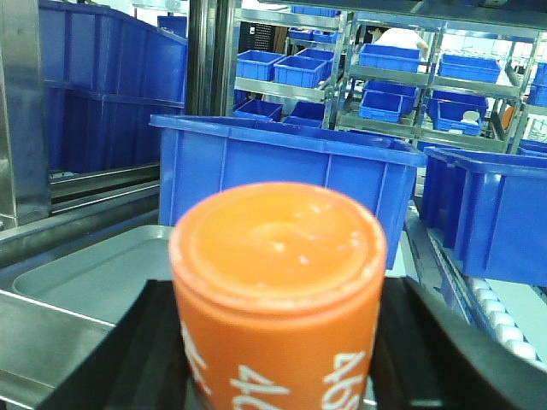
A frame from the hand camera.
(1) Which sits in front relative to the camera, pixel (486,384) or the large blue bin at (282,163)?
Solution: Pixel (486,384).
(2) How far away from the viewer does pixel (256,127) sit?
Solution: 910 millimeters.
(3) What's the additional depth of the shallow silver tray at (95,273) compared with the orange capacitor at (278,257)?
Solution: 367 millimeters.
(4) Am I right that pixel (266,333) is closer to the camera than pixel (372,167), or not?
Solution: Yes.
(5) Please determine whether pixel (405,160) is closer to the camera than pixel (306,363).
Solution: No.
